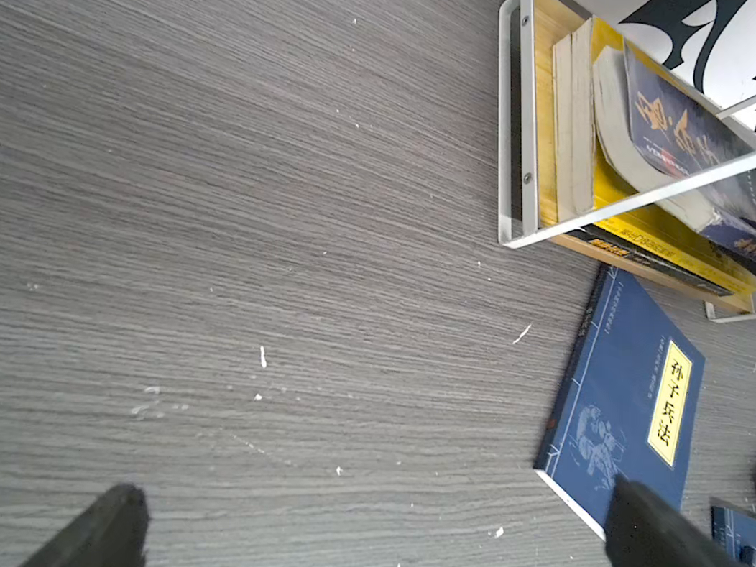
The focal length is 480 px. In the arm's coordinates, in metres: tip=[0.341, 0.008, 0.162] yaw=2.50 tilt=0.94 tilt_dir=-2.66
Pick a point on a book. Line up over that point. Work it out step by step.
Book: at (621, 424)
Going straight down, the gripper lands at: (200, 468)
Offset right in the picture ~ 0.298 m
Offset up in the picture ~ 0.017 m
Picture right, in the arm's axes = (cos(yaw), sin(yaw)) = (cos(2.50), sin(2.50)) = (-0.801, 0.598)
Picture up, in the arm's axes = (-sin(yaw), cos(yaw)) = (-0.598, -0.801)
Move = offset right * picture right + offset up * picture up = 0.298 * (-0.801, 0.598) + 0.017 * (-0.598, -0.801) = (-0.249, 0.165) m
Goal = tip + move = (0.341, 0.008) + (-0.249, 0.165) = (0.092, 0.173) m
Distance to move = sqrt((-0.249)**2 + 0.165**2) = 0.299 m
Lined up before moving (within 0.02 m)? 0.299 >= 0.02, so no
